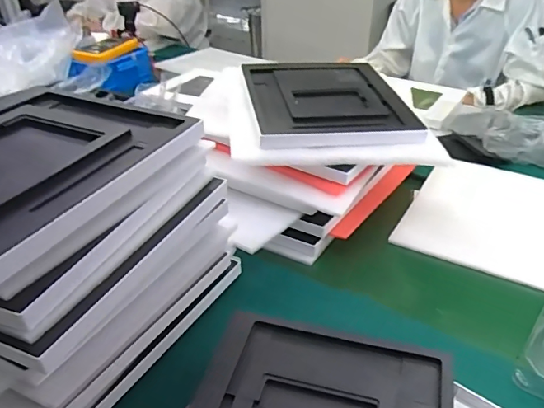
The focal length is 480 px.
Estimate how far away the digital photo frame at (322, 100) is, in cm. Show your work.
Edges: (255, 122), (418, 117)
Real size ≈ 27.0 cm
Apparent size = √((418 − 255)² + (122 − 117)²) = 163 px
Depth = focal length × real size ÷ apparent size = 480 × 27.0 ÷ 163 = 79.5 cm
